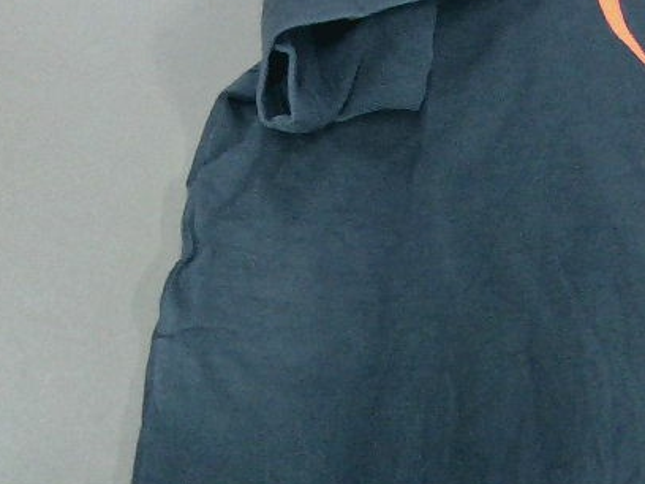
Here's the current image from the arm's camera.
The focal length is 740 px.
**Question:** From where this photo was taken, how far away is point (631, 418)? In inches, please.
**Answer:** Roughly 10.3 inches.

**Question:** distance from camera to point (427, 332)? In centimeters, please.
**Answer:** Roughly 25.1 centimeters.

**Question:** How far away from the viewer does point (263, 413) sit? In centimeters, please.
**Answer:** Roughly 22.9 centimeters.

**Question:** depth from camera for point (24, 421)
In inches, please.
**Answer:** Roughly 8.5 inches.

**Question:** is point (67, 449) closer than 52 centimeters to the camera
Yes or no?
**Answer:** Yes.

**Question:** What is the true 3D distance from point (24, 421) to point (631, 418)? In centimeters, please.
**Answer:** Roughly 20.4 centimeters.

